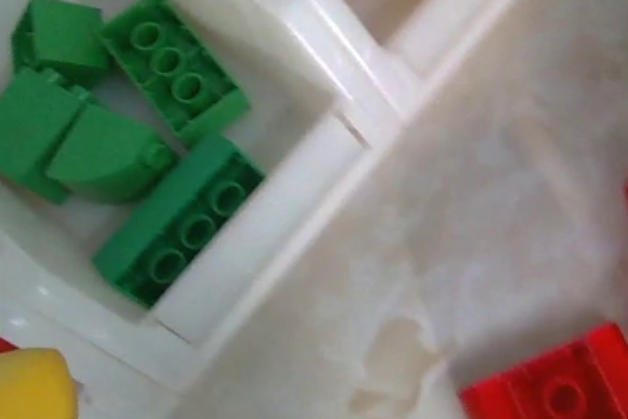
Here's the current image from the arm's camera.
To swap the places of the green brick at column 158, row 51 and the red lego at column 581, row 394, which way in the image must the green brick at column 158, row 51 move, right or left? right
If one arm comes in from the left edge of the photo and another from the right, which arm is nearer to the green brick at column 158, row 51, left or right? left
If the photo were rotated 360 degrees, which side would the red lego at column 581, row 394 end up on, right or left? right
